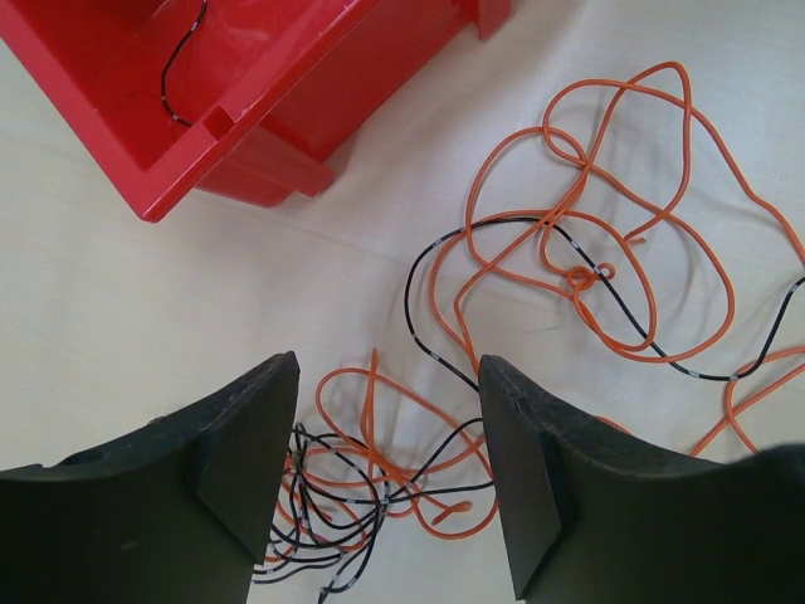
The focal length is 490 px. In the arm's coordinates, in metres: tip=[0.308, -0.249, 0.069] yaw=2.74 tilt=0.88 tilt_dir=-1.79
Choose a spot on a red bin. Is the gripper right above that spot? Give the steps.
Red bin: at (253, 113)
Going straight down, the gripper lands at: (421, 344)
Offset right in the image ~ -0.029 m
Offset up in the image ~ 0.068 m
Image right, in the arm's axes = (cos(yaw), sin(yaw)) = (cos(2.74), sin(2.74)) = (-0.920, 0.391)
Image up, in the arm's axes = (-sin(yaw), cos(yaw)) = (-0.391, -0.920)
Move = offset right * image right + offset up * image up = -0.029 * (-0.920, 0.391) + 0.068 * (-0.391, -0.920) = (0.000, -0.074) m
New position = tip + move = (0.308, -0.249) + (0.000, -0.074) = (0.308, -0.323) m
Distance to move = sqrt(0.000**2 + (-0.074)**2) = 0.074 m
Lined up (within 0.02 m)? 0.074 >= 0.02, so no
